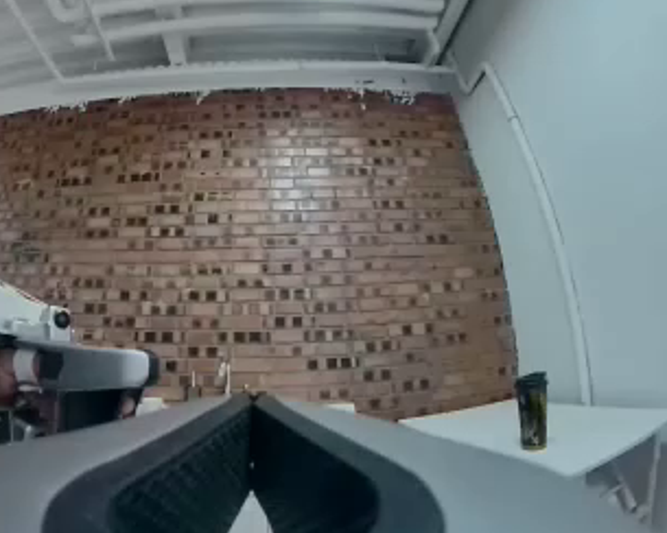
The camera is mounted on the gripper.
Question: Which of the bottle near (532, 409) or point (40, 344) is the shorter distance from the camera?
Answer: point (40, 344)

Question: Report the depth value at point (447, 239). Measure in feet.
Answer: 5.3

Question: camera to point (110, 186) distance pls
Measure in feet.
Answer: 4.5

Question: Which object has the greater depth, point (493, 18) or point (90, 383)?
Answer: point (493, 18)

Question: Find the depth of point (270, 55). Measure in feet.
Answer: 6.2

Question: Checking: how far is point (296, 232) from my camera right now (feet)?
Answer: 4.9

Question: What is the distance between point (270, 55) and the bottle near (532, 409), measured point to point (feet)?
Answer: 7.4

